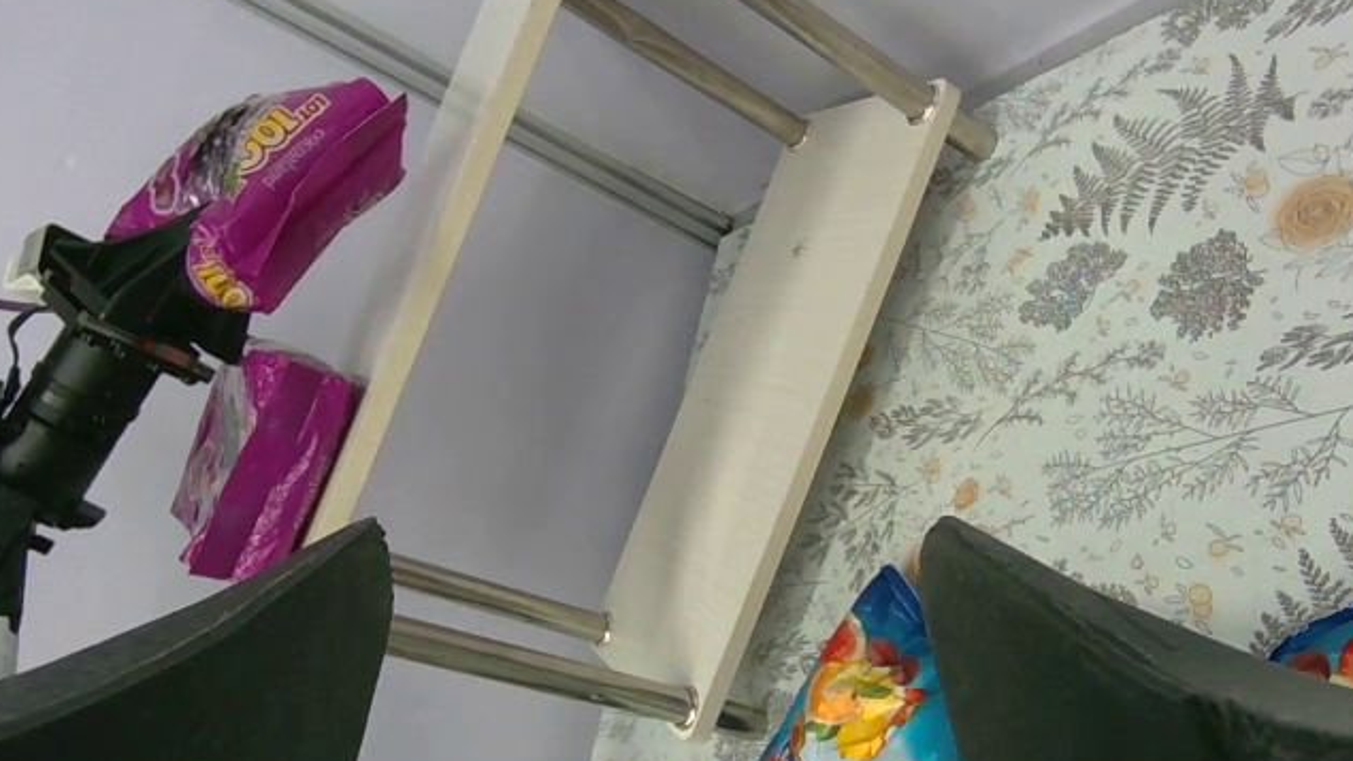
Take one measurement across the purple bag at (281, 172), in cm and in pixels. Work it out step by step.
Physical size ≈ 13.8 cm
Endpoints: (187, 267), (371, 83)
Apparent size = √((371 - 187)² + (267 - 83)²) = 260 px
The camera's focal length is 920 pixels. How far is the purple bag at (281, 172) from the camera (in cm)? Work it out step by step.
Distance from the camera = focal length · physical size / apparent size = 920 · 13.8 / 260 = 48.8 cm
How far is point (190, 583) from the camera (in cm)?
75.3
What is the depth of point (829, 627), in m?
0.65
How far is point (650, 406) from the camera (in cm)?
99.4
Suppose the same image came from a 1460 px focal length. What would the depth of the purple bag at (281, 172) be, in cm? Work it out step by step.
Distance from the camera = focal length · physical size / apparent size = 1460 · 13.8 / 260 = 77.5 cm
